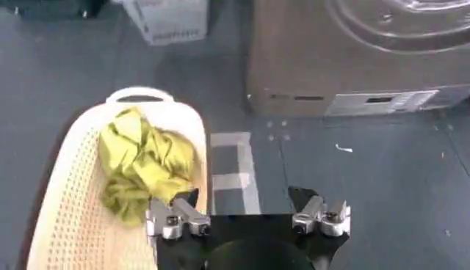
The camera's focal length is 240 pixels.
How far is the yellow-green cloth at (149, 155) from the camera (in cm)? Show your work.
Actual span ≈ 21.8 cm
Edges: (102, 186), (181, 135)
Apparent span = √((181 - 102)² + (186 - 135)²) = 94 px
Depth = focal length · actual span / apparent span = 240 · 21.8 / 94 = 55.7 cm
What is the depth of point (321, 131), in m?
0.71
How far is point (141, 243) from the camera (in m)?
0.55
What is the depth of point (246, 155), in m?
0.67
